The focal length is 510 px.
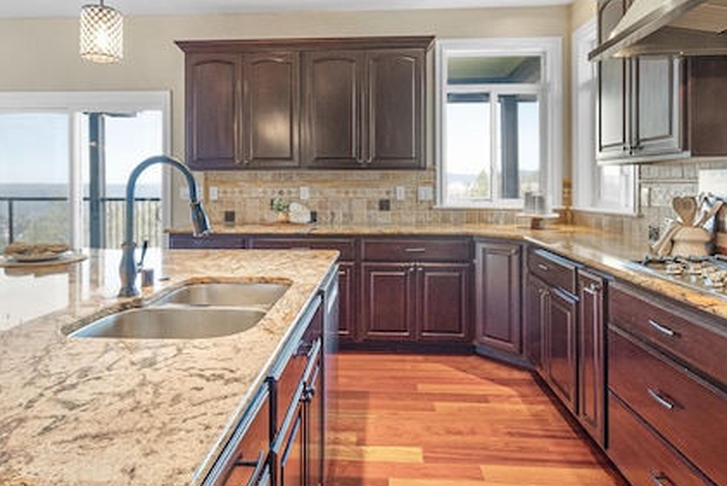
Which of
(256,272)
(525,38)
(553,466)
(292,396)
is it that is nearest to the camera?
(292,396)

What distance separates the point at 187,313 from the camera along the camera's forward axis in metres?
1.46

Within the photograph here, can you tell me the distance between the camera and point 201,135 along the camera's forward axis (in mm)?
3902

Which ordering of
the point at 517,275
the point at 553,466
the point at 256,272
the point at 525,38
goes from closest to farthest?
1. the point at 256,272
2. the point at 553,466
3. the point at 517,275
4. the point at 525,38

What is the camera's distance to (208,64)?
12.6 ft

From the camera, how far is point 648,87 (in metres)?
2.32

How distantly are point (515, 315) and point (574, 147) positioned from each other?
1.57 m

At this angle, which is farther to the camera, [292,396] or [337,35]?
[337,35]

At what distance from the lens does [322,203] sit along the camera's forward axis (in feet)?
13.9

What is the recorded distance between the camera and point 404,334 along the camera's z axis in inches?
144

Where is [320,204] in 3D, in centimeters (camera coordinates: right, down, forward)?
(-37, -33, 425)

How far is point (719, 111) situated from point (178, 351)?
7.34ft

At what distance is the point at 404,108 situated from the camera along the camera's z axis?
3.77m

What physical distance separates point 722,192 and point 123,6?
4252 mm

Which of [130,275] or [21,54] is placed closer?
[130,275]

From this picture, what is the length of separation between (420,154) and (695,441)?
263cm

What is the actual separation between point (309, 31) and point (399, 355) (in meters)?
2.68

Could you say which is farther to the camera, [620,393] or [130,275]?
[620,393]

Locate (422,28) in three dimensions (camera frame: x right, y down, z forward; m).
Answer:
(0.48, -1.77, 4.05)

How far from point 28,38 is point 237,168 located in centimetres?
229

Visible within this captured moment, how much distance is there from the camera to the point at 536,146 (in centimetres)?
414

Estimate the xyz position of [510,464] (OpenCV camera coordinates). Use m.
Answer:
(0.63, 0.94, 2.30)

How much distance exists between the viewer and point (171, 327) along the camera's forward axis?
1473mm
